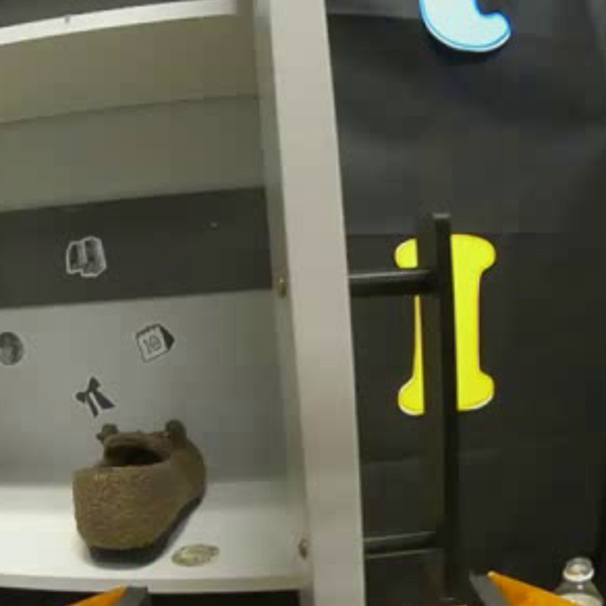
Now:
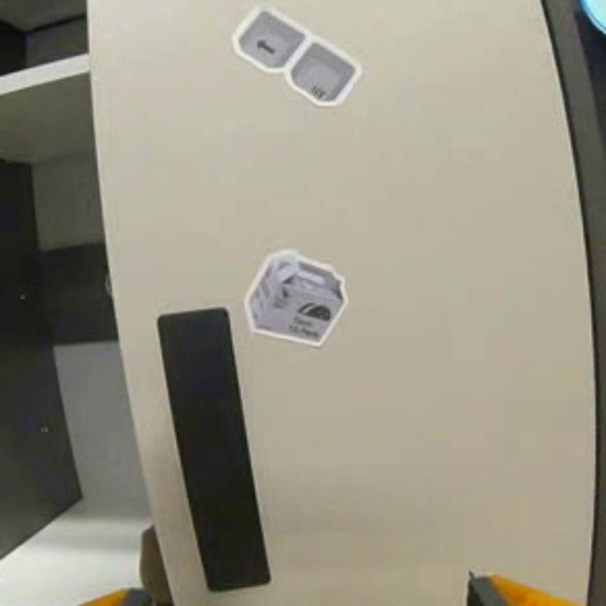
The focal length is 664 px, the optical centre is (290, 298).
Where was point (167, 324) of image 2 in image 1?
moved
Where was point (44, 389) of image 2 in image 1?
out of view
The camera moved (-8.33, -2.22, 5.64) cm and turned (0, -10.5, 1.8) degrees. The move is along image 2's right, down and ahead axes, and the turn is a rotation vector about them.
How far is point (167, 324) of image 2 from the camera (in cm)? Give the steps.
Same point in image 1: it moved, so can't triangulate
Depth ~ 32.4 cm
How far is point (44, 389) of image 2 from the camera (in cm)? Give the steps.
Same point in image 1: out of view, so can't triangulate
Depth ~ 69.0 cm
